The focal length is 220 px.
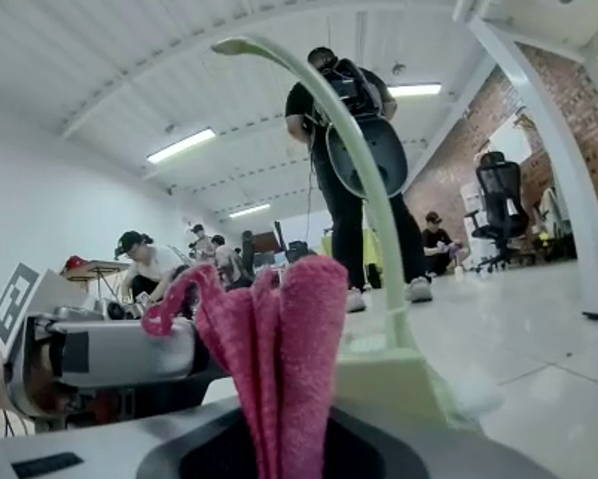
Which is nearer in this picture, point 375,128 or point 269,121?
point 375,128

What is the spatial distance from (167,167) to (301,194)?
11.619ft

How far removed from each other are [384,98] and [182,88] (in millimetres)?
2734

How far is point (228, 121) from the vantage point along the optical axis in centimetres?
343.5

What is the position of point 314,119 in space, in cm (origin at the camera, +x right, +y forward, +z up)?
(8.8, 118.3, 65.1)

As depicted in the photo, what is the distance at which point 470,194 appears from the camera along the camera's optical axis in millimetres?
3108

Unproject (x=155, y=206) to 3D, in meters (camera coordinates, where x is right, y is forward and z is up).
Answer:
(-2.940, 4.187, 0.786)

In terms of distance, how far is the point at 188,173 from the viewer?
14.742 feet

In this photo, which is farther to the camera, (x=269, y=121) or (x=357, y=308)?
(x=269, y=121)

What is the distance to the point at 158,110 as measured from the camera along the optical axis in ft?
9.12

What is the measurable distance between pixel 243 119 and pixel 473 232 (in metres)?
3.59

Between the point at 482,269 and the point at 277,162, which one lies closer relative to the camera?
the point at 482,269

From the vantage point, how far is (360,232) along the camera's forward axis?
111.7 cm

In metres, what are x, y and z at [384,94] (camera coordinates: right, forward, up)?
(0.481, 1.168, 0.832)

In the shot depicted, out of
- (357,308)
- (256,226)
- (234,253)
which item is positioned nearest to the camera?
(357,308)

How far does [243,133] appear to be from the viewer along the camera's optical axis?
366.8 cm

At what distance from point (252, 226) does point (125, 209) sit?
13.133 feet

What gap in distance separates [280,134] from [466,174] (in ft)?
10.85

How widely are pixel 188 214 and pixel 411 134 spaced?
5.31 m

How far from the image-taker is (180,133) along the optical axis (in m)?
3.36

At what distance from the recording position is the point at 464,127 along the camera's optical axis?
3.15 meters

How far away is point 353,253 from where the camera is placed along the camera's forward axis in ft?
3.50

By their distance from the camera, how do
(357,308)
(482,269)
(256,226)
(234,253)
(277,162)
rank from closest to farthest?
(357,308)
(482,269)
(234,253)
(277,162)
(256,226)
